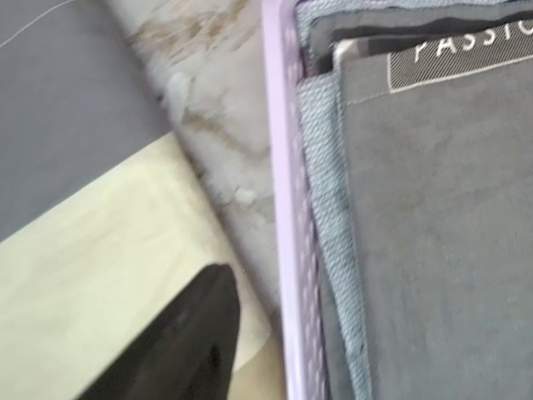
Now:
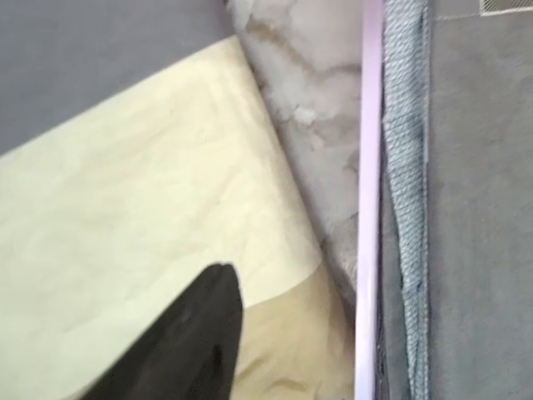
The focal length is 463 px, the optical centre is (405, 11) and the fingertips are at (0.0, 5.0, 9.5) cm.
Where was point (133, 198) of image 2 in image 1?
[82, 300]
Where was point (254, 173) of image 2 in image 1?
[196, 260]
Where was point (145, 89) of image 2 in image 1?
[86, 195]
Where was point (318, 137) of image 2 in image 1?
[259, 215]
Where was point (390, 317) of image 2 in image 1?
[337, 381]
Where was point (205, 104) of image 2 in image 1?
[145, 202]
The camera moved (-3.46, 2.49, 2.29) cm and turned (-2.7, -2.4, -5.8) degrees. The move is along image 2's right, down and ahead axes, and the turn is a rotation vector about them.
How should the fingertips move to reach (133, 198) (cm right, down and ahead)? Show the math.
Same point in image 1: (82, 300)
Lens distortion: small
With the camera's turn undone = (82, 300) rotated by (2.7, 2.4, 5.8) degrees = (93, 232)
Disparity in x = 93 - 133 = -40 px
Pixels from centre = 93 - 405 = -312 px
Depth = (focal length * move right - pixels from centre * move ahead) / disparity = (463 * (-3.46) - (-312) * 2.29) / (-40) = (-1601.98 - (-714.48)) / (-40) = -887.5 / (-40) = 22.2 cm
Right of the camera ~ -13.1 cm
Down from the camera ~ 8.3 cm
From the fingertips = (right, down, depth) - fingertips = (-13.1, 8.3, 22.2) - (0.0, 5.0, 9.5) = (-13.1, 3.3, 12.7) cm
If I closed now, would that point be between the fingertips? no
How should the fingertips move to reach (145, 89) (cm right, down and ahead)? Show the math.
Same point in image 1: (86, 195)
Lens distortion: small, but non-square pixels can throw off triangulation
Depth by eye ~ 22.5 cm
Right of the camera ~ -12.6 cm
Down from the camera ~ 3.5 cm
From the fingertips = (right, down, depth) - fingertips = (-12.6, 3.5, 22.5) - (0.0, 5.0, 9.5) = (-12.6, -1.5, 13.0) cm
If I closed now, would that point be between the fingertips? no
